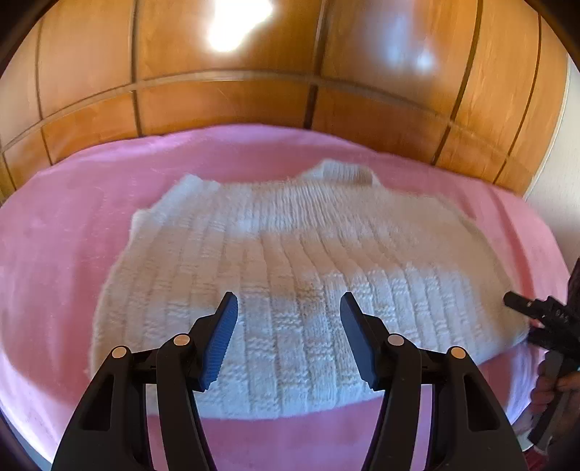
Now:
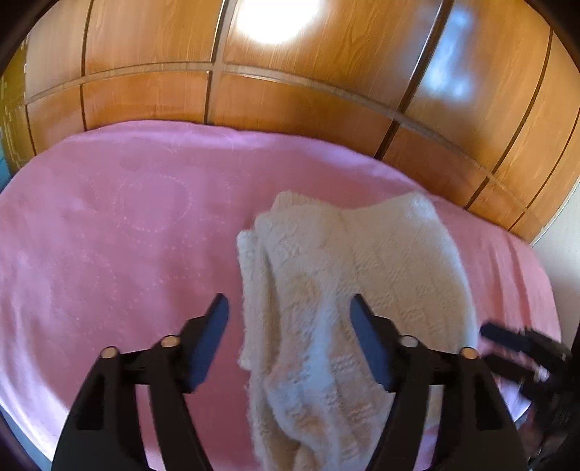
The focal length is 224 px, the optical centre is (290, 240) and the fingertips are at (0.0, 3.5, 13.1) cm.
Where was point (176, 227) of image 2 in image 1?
[90, 224]
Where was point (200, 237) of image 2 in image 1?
[104, 228]
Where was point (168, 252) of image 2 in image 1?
[82, 243]
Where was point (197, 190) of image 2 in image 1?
[111, 192]
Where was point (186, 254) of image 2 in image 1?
[93, 242]
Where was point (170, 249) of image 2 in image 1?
[83, 241]
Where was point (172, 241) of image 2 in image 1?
[86, 234]
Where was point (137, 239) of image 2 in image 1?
[66, 238]
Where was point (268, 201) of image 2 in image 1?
[164, 189]
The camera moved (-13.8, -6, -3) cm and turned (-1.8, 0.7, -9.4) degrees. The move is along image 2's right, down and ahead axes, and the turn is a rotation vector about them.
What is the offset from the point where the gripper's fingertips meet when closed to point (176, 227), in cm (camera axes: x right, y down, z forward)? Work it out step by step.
Same point in image 1: (90, 224)
Lens distortion: too large to triangulate
Estimated depth ~ 24.6 cm
Right of the camera ~ -13.7 cm
Down from the camera ~ -1.7 cm
Offset = (right, down, depth) - fingertips = (-13.7, -1.7, 24.6) - (0.0, 3.5, 13.1) = (-13.7, -5.2, 11.5) cm
If I closed now, would that point be between the fingertips? no
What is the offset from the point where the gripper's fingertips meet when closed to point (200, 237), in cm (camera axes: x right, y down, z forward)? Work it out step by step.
Same point in image 1: (104, 228)
Lens distortion: too large to triangulate
Estimated depth ~ 24.9 cm
Right of the camera ~ -10.6 cm
Down from the camera ~ -0.4 cm
Offset = (right, down, depth) - fingertips = (-10.6, -0.4, 24.9) - (0.0, 3.5, 13.1) = (-10.6, -3.9, 11.8) cm
If I closed now, would that point be between the fingertips? no
